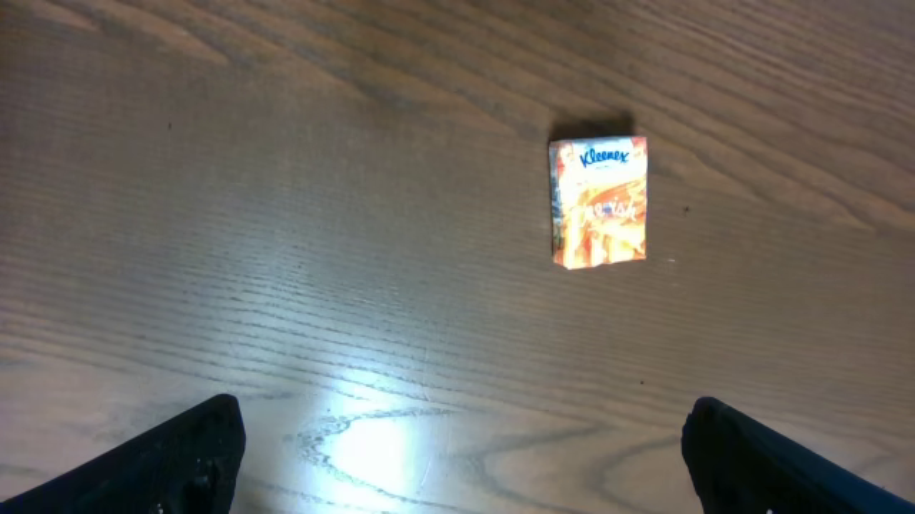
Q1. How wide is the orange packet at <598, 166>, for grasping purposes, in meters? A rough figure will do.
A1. About 0.06 meters across.

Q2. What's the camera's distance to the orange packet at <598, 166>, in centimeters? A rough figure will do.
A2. It's roughly 26 centimeters from the lens.

